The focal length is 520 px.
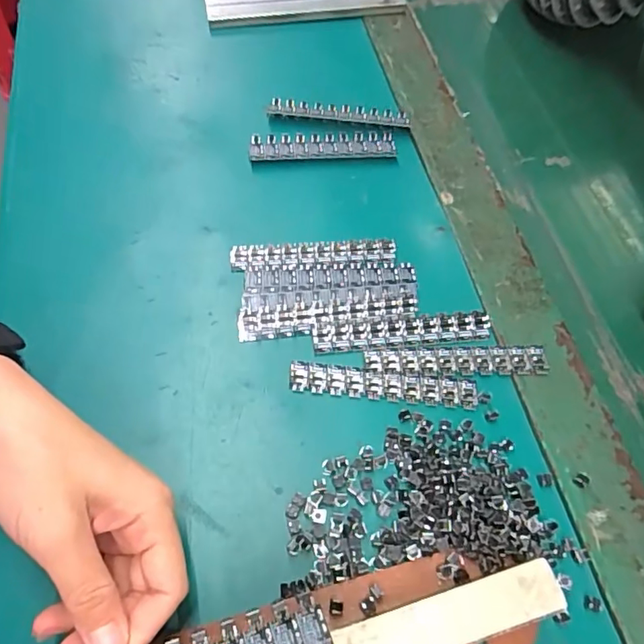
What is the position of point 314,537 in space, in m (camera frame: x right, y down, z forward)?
(-0.005, 0.108, 0.258)

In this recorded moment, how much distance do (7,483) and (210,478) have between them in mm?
103

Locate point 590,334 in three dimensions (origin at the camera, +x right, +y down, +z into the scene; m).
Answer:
(0.170, 0.009, 0.346)

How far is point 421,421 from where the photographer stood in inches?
11.65

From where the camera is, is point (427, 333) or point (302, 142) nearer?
point (427, 333)

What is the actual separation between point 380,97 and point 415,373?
240mm

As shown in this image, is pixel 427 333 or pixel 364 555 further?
pixel 427 333

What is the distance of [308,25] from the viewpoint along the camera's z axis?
1.566 ft

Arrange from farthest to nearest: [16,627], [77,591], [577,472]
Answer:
[577,472], [16,627], [77,591]

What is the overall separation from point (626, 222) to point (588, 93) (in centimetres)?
12.2

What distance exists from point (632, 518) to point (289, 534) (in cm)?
17.9

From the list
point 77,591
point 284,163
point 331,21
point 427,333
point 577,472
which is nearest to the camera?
point 77,591

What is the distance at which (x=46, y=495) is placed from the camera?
0.19 metres

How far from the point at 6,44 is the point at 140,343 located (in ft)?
4.66

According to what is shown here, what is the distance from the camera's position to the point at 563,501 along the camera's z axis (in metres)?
0.28

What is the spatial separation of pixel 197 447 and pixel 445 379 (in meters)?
0.15

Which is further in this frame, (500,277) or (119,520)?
(500,277)

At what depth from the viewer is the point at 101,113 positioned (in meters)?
0.40

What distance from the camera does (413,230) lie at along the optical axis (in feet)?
1.19

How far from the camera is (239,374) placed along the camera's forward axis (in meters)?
0.30

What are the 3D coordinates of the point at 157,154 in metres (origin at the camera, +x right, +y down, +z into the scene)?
(-0.125, -0.126, 0.389)

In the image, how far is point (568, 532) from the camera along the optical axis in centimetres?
27.4

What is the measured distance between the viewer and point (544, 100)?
17.88 inches
